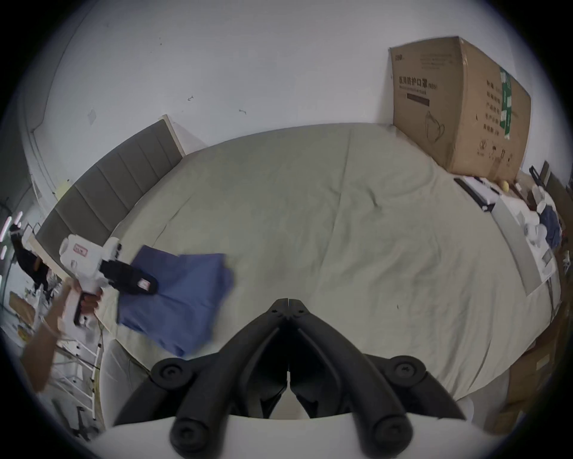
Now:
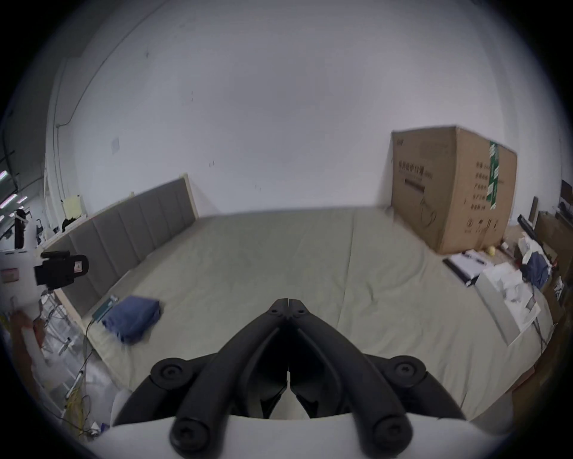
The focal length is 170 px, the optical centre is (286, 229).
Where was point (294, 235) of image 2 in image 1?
[283, 149]
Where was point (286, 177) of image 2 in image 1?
[273, 95]
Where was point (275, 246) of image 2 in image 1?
[261, 161]
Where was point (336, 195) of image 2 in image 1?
[330, 111]
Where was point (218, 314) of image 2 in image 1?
[195, 236]
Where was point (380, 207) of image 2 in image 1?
[380, 124]
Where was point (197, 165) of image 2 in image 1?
[176, 103]
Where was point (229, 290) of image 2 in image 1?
[209, 210]
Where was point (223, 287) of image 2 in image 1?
[203, 208]
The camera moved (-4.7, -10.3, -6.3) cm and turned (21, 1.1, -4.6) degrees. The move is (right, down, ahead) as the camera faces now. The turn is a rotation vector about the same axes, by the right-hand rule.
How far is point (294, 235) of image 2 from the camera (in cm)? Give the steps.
Match in image 1: (283, 149)
Lens distortion: too large to triangulate
Depth by eye ≈ 80.2 cm
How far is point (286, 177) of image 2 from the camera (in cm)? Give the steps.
Match in image 1: (273, 95)
Lens distortion: too large to triangulate
Depth by eye ≈ 108.1 cm
